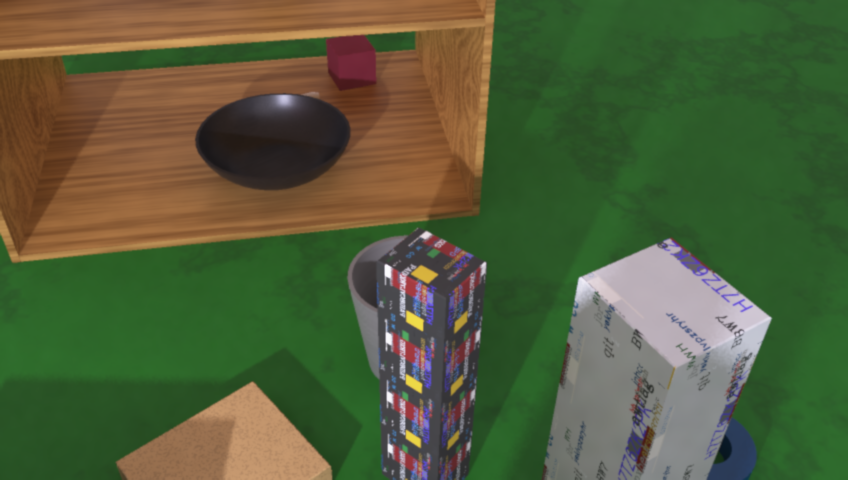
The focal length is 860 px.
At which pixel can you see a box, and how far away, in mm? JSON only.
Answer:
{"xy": [428, 356], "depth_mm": 467}

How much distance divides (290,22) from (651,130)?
16.86 inches

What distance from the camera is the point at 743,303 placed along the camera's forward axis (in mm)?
425

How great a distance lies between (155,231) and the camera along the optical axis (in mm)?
756

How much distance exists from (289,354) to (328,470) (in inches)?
4.90

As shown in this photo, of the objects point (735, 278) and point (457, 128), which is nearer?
point (735, 278)

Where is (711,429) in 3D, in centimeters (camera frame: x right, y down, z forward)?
(15.6, 10.3, 46.4)

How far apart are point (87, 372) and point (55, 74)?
409 mm

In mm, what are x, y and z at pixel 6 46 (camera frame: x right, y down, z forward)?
(-300, -139, 615)

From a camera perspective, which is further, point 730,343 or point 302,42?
point 302,42

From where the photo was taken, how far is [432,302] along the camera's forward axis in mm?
439

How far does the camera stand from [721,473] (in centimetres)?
56.2

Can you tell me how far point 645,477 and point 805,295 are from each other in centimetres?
34.3

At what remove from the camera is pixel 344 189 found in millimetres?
806

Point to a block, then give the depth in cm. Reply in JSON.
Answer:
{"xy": [351, 61], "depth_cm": 92.2}

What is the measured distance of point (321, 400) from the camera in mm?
626

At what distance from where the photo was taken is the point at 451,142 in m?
0.852

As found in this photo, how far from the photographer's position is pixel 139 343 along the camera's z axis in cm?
66.5

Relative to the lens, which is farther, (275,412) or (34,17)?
(34,17)
